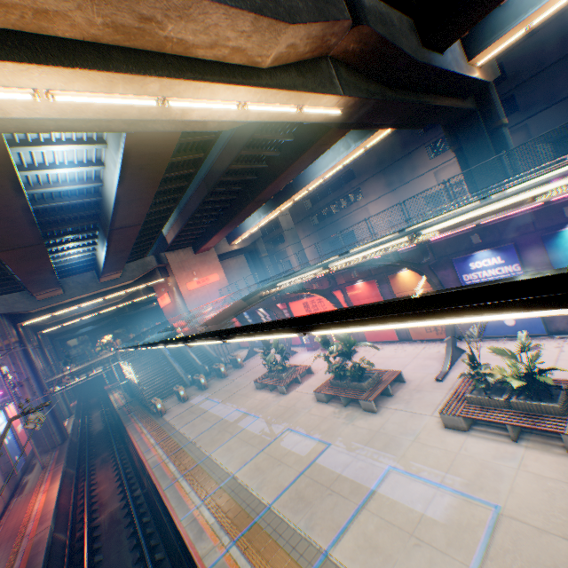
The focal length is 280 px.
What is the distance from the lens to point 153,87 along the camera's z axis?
6.75 metres

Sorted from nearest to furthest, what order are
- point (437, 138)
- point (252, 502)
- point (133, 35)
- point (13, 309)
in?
1. point (133, 35)
2. point (252, 502)
3. point (13, 309)
4. point (437, 138)

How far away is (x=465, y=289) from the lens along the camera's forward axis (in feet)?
5.81

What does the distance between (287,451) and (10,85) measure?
1397cm

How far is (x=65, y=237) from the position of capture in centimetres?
1952

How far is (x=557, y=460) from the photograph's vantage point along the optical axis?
7.34 metres

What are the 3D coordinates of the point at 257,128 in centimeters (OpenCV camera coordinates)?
(-149, -888, 1619)

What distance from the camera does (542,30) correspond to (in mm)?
23297

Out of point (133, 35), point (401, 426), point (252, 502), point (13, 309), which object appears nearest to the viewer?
point (133, 35)

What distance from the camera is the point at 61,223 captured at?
1808 cm

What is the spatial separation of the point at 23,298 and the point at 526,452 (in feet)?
124

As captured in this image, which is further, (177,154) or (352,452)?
(177,154)

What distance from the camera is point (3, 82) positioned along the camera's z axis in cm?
530

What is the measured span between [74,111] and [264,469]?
43.6 feet

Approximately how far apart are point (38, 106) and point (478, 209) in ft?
28.7

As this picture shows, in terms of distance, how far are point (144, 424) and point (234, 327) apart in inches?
948

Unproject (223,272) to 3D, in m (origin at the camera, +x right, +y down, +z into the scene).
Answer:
(-8.42, -1.54, 39.34)

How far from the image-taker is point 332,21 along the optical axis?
8.51 m

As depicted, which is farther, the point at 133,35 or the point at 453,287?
the point at 133,35

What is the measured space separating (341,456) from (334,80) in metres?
14.0

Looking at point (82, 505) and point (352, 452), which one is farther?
point (82, 505)

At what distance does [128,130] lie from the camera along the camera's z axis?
8773mm

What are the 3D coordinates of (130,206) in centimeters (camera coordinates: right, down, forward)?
(-860, -436, 1595)
